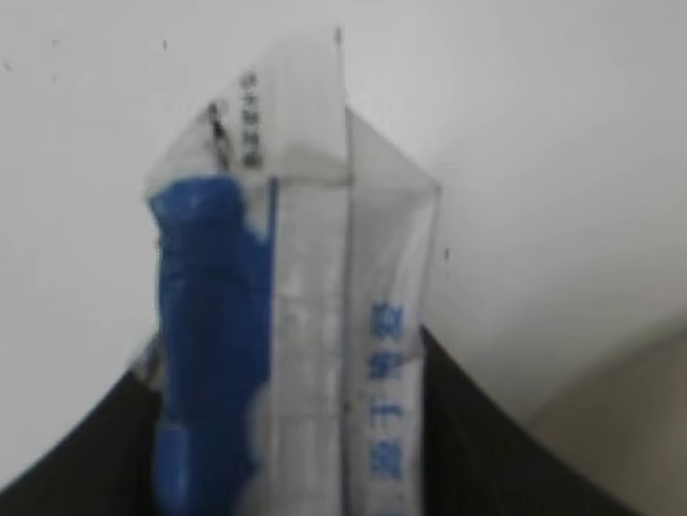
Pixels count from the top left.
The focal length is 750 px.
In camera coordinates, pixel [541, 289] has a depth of 207 millimeters.
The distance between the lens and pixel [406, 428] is 92 millimeters.
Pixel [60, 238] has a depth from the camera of 228 millimeters.
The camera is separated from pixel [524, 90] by 203 millimeters.
